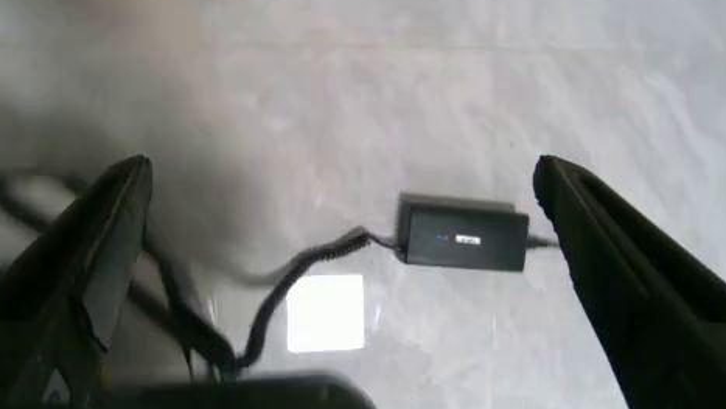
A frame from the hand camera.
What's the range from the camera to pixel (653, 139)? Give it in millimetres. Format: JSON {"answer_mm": 886}
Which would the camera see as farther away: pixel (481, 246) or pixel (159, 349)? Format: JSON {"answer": "pixel (481, 246)"}
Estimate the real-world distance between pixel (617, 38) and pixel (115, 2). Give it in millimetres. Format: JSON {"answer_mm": 796}
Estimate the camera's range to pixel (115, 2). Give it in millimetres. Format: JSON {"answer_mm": 699}
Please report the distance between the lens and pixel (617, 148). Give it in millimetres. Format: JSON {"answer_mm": 877}
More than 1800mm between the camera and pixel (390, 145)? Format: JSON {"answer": false}
